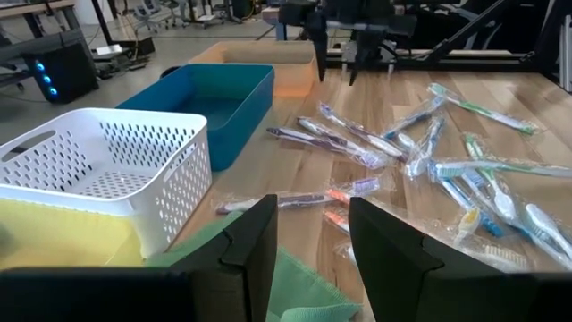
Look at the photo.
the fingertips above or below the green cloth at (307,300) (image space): above
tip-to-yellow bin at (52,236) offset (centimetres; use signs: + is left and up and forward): (22.5, -9.6, 12.5)
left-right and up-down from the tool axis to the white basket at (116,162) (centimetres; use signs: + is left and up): (24.6, -7.8)
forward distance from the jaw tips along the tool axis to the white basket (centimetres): 27.4
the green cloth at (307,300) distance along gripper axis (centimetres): 8.7
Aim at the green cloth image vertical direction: down
